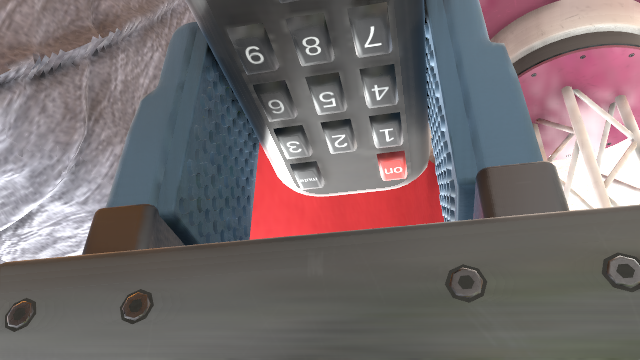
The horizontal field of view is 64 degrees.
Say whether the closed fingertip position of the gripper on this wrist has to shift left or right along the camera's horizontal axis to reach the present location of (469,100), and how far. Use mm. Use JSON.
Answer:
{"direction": "right", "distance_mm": 23}

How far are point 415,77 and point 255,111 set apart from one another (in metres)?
0.038

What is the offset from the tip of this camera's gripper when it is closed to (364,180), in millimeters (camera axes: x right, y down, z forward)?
(10, 29, 22)

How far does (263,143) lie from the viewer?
13.7 centimetres

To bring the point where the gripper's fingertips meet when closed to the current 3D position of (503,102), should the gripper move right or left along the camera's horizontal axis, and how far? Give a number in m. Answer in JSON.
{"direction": "right", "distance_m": 0.028}

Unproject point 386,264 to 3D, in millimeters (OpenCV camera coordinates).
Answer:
(8, 11, 66)

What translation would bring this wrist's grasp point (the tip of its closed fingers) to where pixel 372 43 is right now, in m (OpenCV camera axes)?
(0.008, 0.002, -0.026)

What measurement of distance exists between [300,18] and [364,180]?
0.063m

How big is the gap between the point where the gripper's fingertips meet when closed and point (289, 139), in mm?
21

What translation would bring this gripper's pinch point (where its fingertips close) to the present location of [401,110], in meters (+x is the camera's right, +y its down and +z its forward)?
(0.017, 0.012, -0.005)

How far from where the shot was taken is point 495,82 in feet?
0.289

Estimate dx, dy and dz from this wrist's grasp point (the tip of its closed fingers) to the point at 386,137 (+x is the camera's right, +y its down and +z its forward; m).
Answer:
(0.014, 0.018, 0.001)

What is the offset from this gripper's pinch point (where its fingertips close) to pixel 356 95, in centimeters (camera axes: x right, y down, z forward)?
(0.6, 0.9, -1.0)

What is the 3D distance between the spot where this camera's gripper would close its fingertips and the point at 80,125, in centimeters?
39.1

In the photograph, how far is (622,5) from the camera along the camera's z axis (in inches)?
33.99

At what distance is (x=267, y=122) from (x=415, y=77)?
0.122 feet

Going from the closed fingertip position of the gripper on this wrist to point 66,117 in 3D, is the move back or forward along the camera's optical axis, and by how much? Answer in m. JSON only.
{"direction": "forward", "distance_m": 0.324}

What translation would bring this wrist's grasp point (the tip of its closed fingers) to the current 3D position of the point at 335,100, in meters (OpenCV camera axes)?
(0.001, 0.011, -0.011)

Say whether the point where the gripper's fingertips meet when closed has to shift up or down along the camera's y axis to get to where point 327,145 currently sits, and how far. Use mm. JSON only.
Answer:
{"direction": "down", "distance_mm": 20}

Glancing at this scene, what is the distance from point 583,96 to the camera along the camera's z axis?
0.902m
